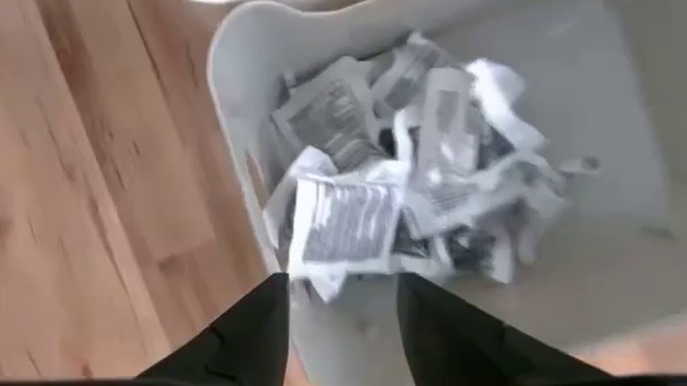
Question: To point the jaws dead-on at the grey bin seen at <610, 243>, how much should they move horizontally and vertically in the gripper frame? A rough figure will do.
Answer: Go 136 millimetres to the right and 27 millimetres down.

